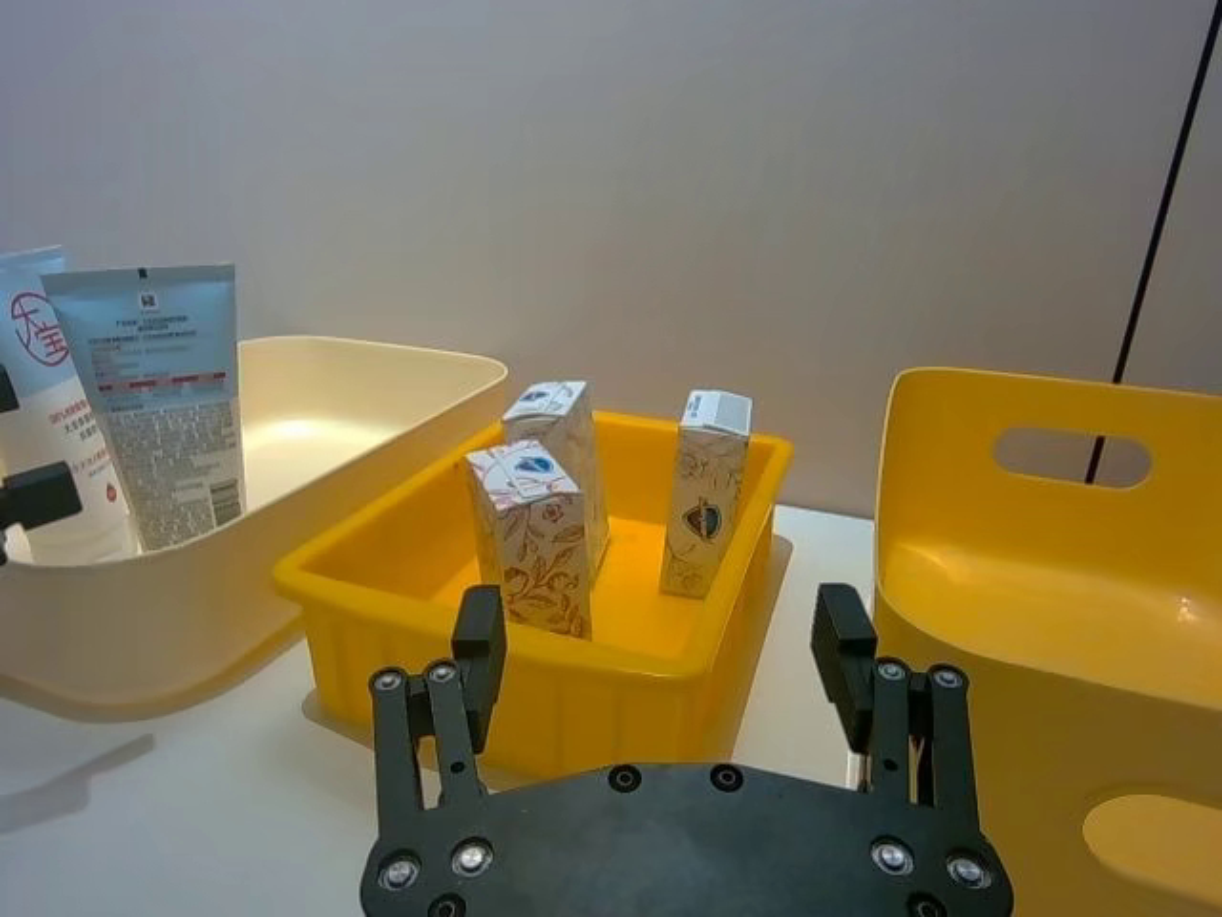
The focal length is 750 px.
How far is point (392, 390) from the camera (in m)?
0.612
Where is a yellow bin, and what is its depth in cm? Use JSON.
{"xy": [1072, 593], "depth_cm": 42.8}
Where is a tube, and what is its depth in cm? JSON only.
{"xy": [149, 333], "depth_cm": 34.9}
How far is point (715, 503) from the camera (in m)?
0.383
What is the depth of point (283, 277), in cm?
62.7
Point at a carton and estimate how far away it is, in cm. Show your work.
Pixel: (715, 428)
Endpoints: (692, 597), (719, 392)
Size in pixels = sqrt((719 - 692)**2 + (597 - 392)**2) = 207 px
Actual size ~ 11.1 cm
Distance = focal length * actual size / size in pixels = 750 * 11.1 / 207 = 40.2 cm
